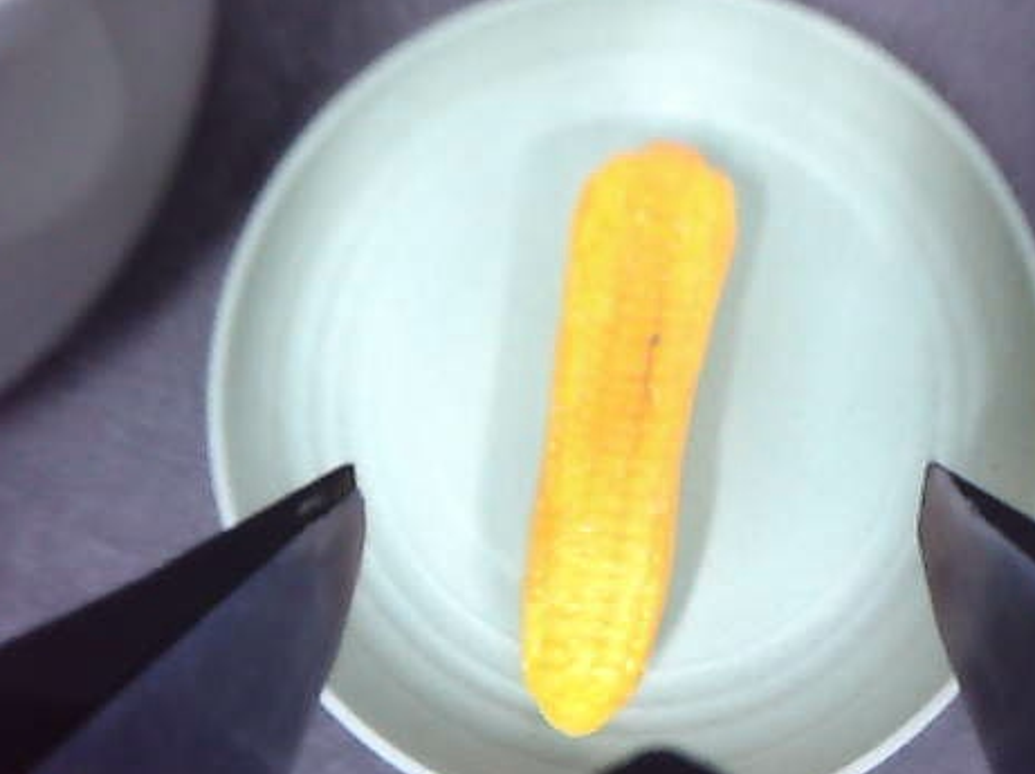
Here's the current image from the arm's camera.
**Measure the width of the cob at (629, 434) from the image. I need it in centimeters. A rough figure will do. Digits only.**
3

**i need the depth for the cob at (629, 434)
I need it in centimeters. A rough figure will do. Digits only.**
22

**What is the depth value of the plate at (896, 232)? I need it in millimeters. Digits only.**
261

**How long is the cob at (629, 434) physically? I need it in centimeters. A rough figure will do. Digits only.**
13

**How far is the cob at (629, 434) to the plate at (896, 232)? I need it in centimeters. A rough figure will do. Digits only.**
9

